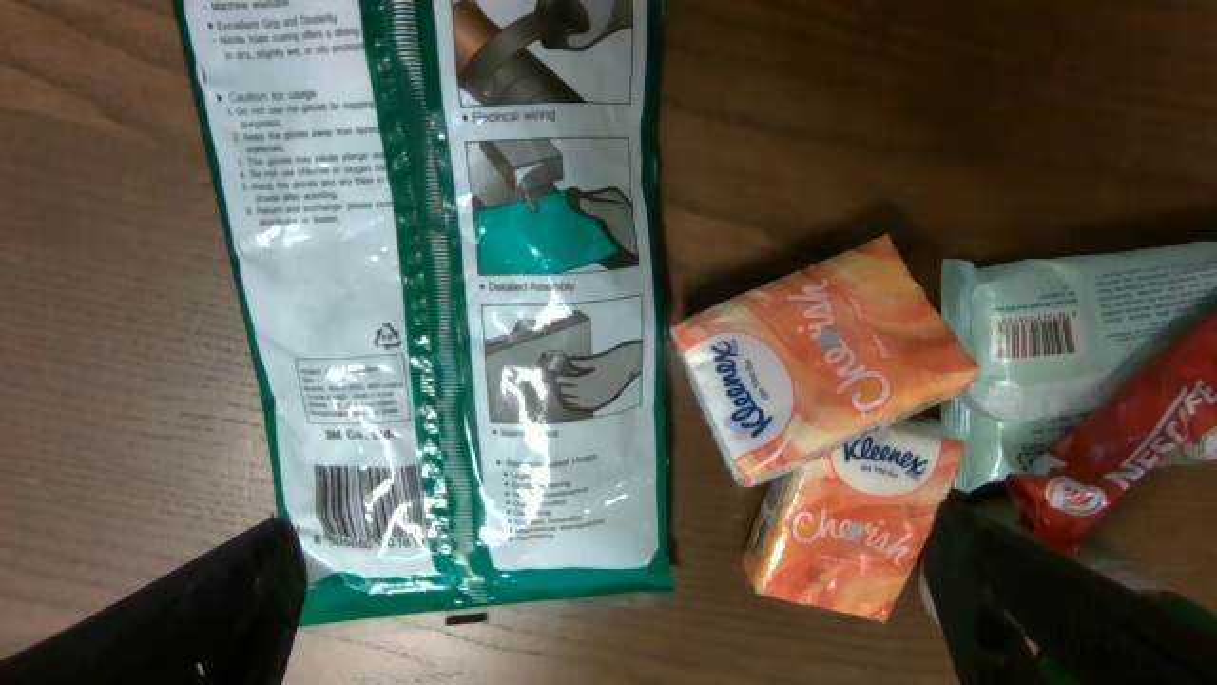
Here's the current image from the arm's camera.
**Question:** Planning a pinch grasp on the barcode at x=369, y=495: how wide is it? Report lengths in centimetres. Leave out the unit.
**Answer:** 4

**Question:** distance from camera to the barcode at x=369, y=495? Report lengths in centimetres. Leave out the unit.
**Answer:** 21

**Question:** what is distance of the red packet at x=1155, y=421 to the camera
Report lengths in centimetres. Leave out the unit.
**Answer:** 19

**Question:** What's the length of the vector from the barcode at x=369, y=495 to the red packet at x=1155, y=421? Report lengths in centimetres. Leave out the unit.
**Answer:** 25

